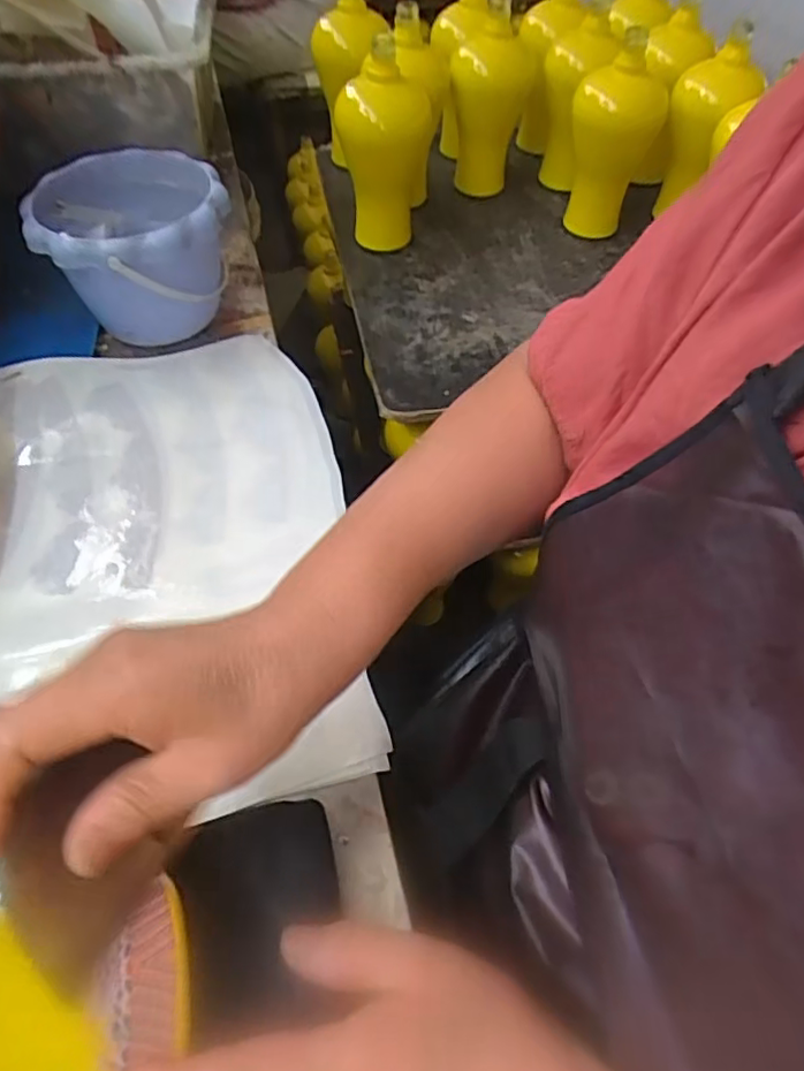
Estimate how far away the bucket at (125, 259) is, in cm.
59.5
